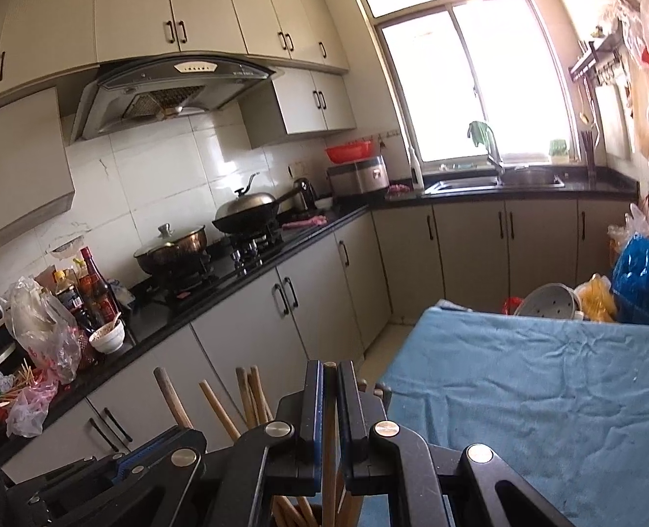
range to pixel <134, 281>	1.15 meters
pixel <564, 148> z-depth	1.29 meters
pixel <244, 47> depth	1.14 meters
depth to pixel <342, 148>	1.87 meters
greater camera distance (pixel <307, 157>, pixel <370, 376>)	Pixel <307, 157>
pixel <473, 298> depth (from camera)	1.48 meters
